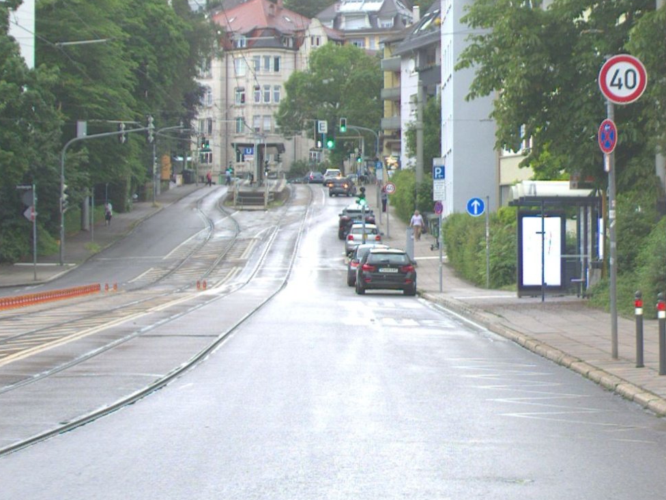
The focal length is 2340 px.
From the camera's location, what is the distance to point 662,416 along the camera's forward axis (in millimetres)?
20144

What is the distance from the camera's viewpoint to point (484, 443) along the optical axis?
640 inches

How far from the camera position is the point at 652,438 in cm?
1752

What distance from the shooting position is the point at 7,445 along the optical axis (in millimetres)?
16189

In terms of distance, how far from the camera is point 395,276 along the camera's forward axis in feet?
235

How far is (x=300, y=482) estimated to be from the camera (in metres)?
13.4

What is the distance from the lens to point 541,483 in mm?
13341

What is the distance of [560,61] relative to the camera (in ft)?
160

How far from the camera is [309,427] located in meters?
17.4
